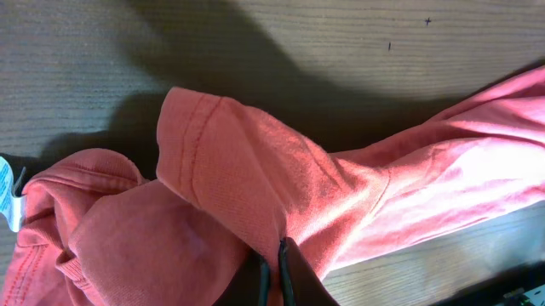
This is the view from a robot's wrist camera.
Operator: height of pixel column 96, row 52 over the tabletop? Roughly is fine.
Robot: Relative to the tabletop, the height of pixel column 96, row 52 is 0 cm.
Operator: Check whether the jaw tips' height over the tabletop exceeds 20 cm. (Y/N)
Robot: N.
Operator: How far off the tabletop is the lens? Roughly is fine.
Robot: The camera is 18 cm above the tabletop.
